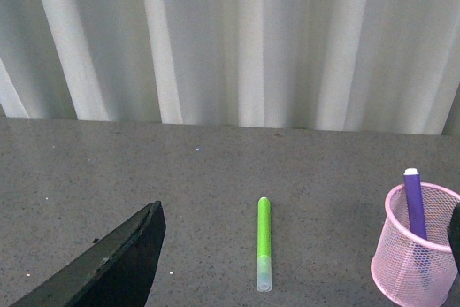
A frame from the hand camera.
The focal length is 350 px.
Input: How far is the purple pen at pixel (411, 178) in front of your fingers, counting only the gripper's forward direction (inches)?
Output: 8.3
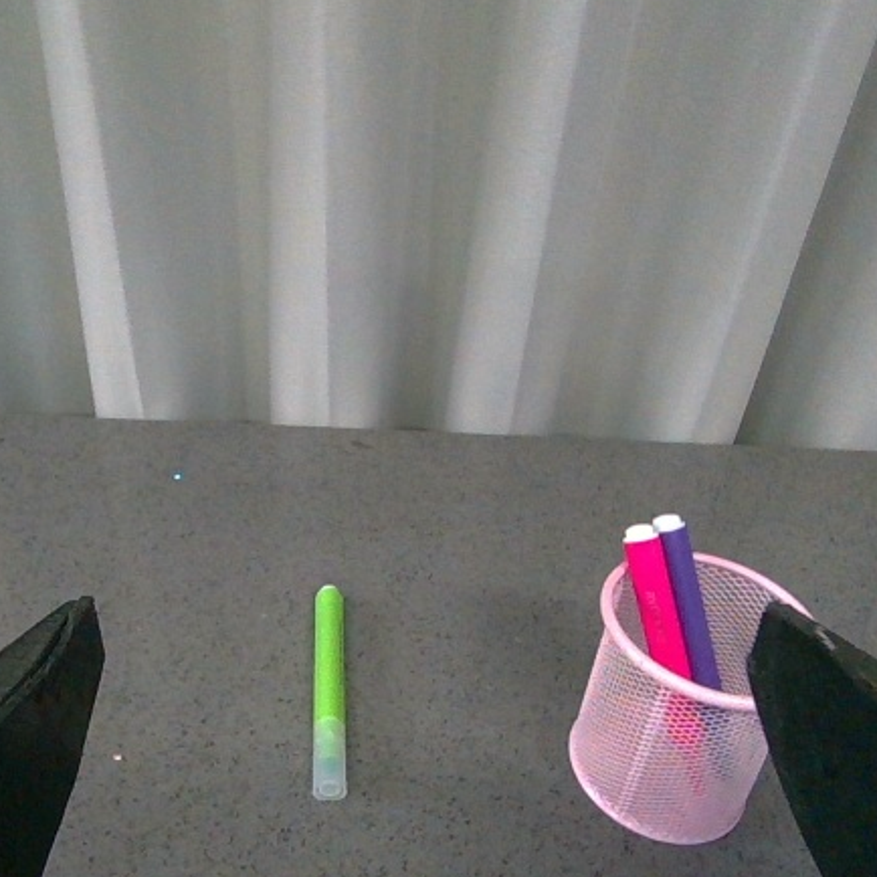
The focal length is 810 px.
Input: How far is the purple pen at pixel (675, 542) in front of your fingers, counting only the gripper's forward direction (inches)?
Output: 7.6
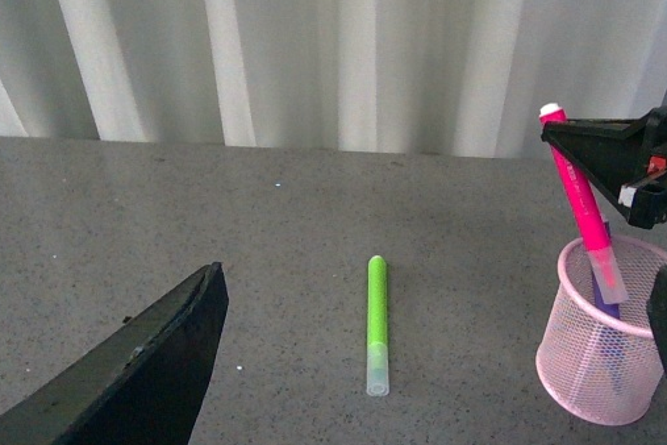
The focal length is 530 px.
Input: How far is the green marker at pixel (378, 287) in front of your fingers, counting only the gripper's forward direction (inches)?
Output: 10.2
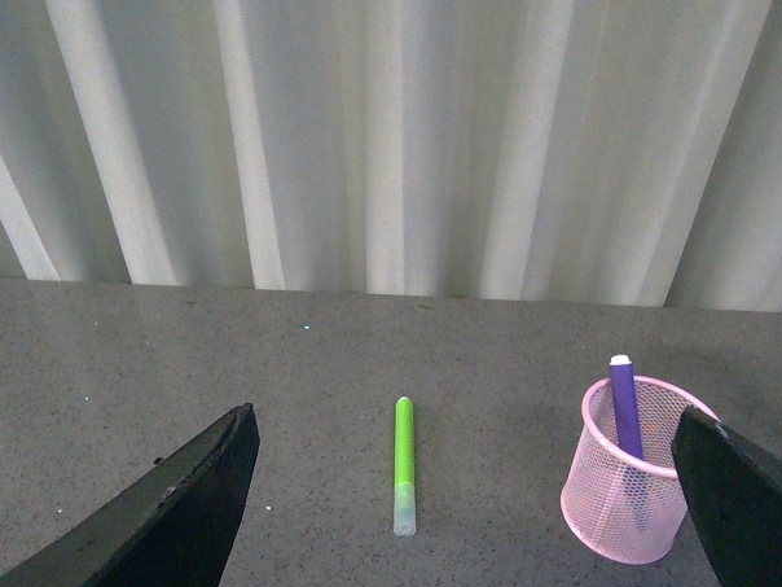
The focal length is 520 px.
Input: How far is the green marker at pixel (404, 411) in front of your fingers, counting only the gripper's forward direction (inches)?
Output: 11.0
